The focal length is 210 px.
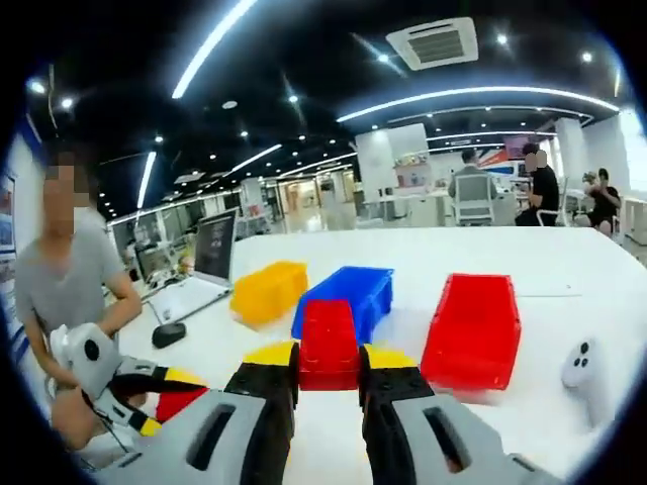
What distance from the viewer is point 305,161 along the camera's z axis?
508.8 cm

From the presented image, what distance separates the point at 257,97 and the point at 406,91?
247.8 centimetres

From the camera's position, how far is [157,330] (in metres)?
0.339

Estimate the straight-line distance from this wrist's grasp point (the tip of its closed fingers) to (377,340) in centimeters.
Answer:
21.4

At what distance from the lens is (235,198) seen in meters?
4.992

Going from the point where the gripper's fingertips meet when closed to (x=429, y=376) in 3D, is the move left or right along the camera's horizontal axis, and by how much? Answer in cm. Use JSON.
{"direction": "right", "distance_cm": 10.7}

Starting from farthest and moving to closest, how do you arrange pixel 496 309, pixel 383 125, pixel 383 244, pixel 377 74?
pixel 383 125, pixel 377 74, pixel 383 244, pixel 496 309

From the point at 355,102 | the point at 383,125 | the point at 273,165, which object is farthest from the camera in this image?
the point at 273,165

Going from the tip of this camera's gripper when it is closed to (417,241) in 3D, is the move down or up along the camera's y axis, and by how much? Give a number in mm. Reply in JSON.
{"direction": "up", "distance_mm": 66}

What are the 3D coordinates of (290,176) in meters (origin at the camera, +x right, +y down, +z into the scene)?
(-0.924, -1.702, 5.049)

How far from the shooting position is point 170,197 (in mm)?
4384

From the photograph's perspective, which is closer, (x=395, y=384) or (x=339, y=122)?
(x=395, y=384)

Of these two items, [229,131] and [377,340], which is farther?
[229,131]

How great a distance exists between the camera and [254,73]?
1.932 meters

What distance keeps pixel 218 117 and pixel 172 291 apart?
130.85 inches

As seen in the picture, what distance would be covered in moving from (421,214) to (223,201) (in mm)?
4541

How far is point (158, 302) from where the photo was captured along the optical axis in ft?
1.779

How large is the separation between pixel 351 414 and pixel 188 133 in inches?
166.96

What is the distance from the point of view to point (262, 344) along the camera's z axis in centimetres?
34.3

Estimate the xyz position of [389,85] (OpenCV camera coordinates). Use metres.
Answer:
(0.996, -2.576, 2.626)

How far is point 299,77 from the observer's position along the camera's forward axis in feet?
7.381

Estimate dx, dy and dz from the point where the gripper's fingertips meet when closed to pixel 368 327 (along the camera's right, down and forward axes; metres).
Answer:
(0.047, 0.065, 0.162)

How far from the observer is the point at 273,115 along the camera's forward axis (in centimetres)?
321.4

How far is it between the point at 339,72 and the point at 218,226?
2.866 metres

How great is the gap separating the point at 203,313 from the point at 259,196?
498.0 centimetres

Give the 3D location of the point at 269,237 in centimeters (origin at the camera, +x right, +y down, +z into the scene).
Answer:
(-40.6, -4.8, 144.2)

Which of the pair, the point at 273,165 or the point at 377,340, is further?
the point at 273,165
